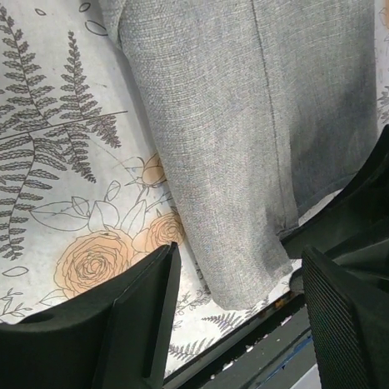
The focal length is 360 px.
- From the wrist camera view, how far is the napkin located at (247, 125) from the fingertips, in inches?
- Roughly 3.0 in.
